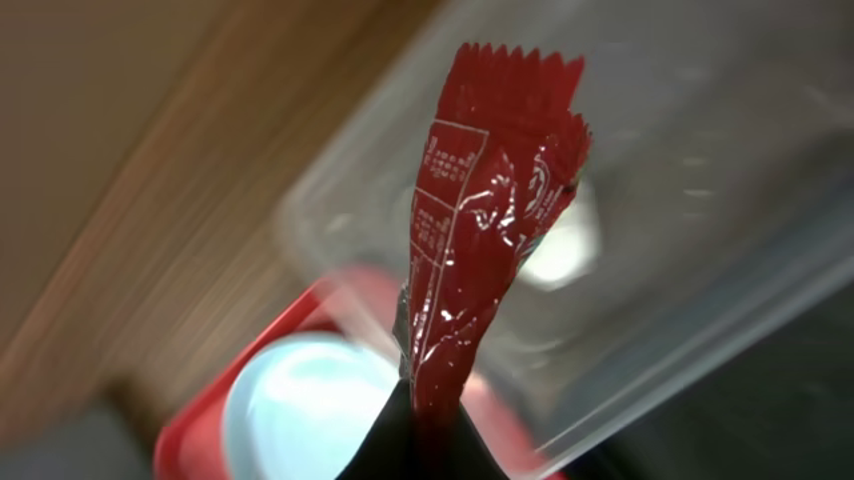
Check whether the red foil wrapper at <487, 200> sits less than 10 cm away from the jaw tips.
Yes.
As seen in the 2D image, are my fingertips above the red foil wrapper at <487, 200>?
No.
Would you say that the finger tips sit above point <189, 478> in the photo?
Yes.
